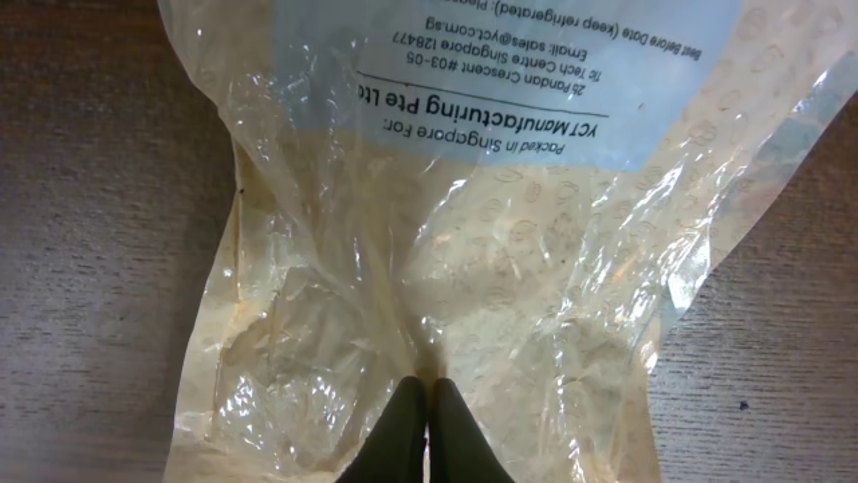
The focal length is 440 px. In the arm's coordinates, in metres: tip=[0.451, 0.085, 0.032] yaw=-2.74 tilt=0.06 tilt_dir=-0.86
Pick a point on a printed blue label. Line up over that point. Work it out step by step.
Printed blue label: pixel (510, 67)
Spot straight below the gripper: (426, 354)
Offset right in the picture ≈ 0.017 m
Offset up in the picture ≈ 0.068 m
Picture right, in the arm's axes = (cos(yaw), sin(yaw)) = (cos(-2.74), sin(-2.74)) = (-0.920, -0.391)
Picture up, in the arm's axes = (-sin(yaw), cos(yaw)) = (0.391, -0.920)
Move = offset right × picture right + offset up × picture up = 0.017 × (-0.920, -0.391) + 0.068 × (0.391, -0.920) = (0.011, -0.069) m
New position = tip + move = (0.451, 0.085) + (0.011, -0.069) = (0.462, 0.016) m
Length of the move = √(0.011² + (-0.069)²) = 0.070 m
Lined up already (within 0.02 m)? 0.070 ≥ 0.02, so no
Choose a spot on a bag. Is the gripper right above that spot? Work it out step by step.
Bag: pixel (469, 201)
Spot straight below the gripper: (426, 354)
Offset right in the picture ≈ 0.009 m
Offset up in the picture ≈ 0.037 m
Picture right, in the arm's axes = (cos(yaw), sin(yaw)) = (cos(-2.74), sin(-2.74)) = (-0.920, -0.391)
Picture up, in the arm's axes = (-sin(yaw), cos(yaw)) = (0.391, -0.920)
Move = offset right × picture right + offset up × picture up = 0.009 × (-0.920, -0.391) + 0.037 × (0.391, -0.920) = (0.006, -0.038) m
New position = tip + move = (0.451, 0.085) + (0.006, -0.038) = (0.457, 0.047) m
Length of the move = √(0.006² + (-0.038)²) = 0.038 m
Lined up (within 0.02 m)? 0.038 ≥ 0.02, so no
